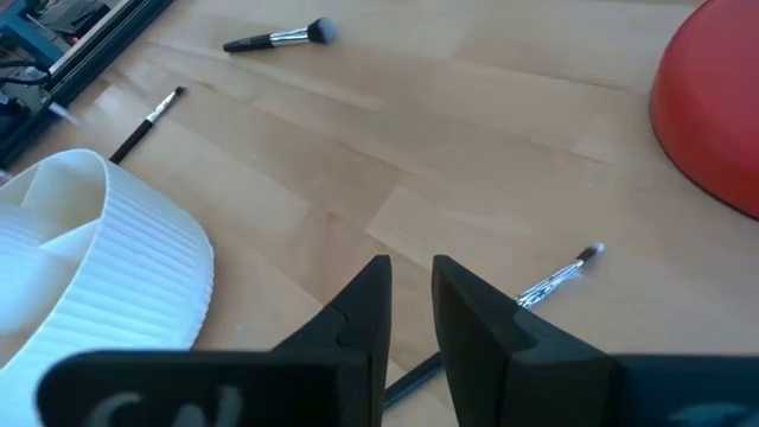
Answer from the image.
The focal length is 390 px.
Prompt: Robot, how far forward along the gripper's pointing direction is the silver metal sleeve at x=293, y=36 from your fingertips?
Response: The silver metal sleeve at x=293, y=36: 319 mm.

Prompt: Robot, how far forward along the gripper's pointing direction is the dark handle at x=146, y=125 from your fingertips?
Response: The dark handle at x=146, y=125: 313 mm.

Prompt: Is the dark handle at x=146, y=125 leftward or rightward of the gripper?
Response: The dark handle at x=146, y=125? left.

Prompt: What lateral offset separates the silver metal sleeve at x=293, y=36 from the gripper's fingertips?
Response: 91 mm left to line up with the silver metal sleeve at x=293, y=36.

